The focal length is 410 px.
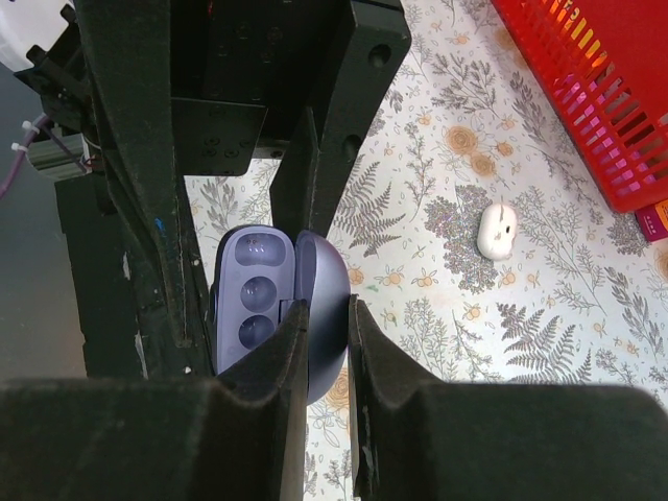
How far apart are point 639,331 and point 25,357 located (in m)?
0.651

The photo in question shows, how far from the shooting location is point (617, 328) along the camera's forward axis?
0.452 m

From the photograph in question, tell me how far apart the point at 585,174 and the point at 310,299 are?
0.499m

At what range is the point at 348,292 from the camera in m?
0.145

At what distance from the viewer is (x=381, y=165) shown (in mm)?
490

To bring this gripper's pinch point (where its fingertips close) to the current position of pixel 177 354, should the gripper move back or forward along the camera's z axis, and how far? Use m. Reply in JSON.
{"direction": "forward", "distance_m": 0.268}

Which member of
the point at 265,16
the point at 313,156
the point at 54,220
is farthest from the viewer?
the point at 54,220

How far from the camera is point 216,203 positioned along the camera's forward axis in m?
0.464

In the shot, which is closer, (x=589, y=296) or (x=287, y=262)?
(x=287, y=262)

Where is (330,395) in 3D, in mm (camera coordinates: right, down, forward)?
(-4, 141, 414)

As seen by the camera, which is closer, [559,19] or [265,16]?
[265,16]

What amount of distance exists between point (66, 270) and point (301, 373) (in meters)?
0.438

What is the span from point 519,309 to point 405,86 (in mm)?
308

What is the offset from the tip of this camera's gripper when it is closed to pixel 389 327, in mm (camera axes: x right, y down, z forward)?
(60, 57, 287)

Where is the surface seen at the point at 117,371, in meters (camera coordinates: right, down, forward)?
(-0.217, 0.116, 0.407)

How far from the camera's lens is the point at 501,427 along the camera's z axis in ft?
0.105

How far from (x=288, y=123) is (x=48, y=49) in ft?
0.964

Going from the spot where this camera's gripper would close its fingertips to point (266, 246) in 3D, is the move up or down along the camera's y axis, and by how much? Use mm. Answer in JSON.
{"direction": "up", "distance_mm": 22}

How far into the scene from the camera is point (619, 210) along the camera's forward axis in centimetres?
48.0

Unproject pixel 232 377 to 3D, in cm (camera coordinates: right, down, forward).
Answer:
(-2.0, 2.4, 7.9)

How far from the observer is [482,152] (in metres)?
0.504

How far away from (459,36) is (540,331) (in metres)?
0.401

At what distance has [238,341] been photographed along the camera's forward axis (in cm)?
14.7

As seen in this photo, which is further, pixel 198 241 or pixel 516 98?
pixel 516 98

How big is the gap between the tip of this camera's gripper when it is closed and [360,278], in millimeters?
302

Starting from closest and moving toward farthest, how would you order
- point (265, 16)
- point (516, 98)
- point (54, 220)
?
point (265, 16) → point (54, 220) → point (516, 98)

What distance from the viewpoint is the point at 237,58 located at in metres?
0.135
